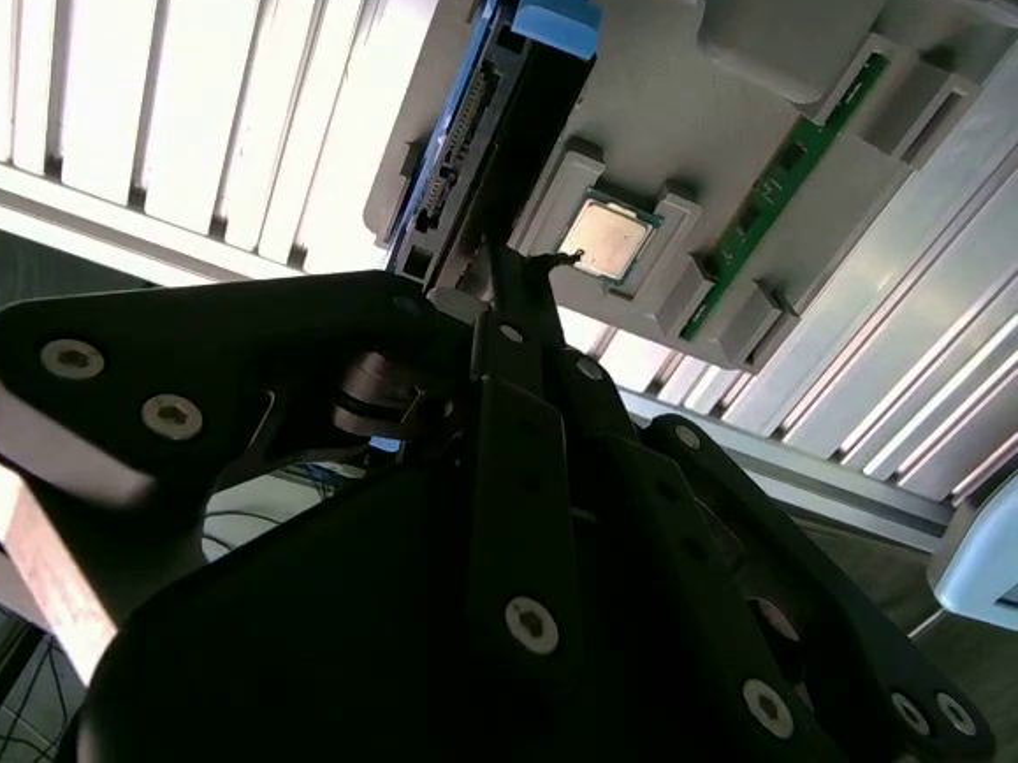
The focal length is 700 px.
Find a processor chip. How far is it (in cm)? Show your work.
Position in the image: (605, 231)
Edge pixels: (585, 271), (623, 208)
Size in the image = √((623 − 585)² + (271 − 208)²) = 74 px
True size ≈ 3.3 cm
Depth = focal length × true size ÷ size in the image = 700 × 3.3 ÷ 74 = 31.2 cm
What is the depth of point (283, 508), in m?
1.396
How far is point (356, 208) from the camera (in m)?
0.327
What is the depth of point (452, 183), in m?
0.158
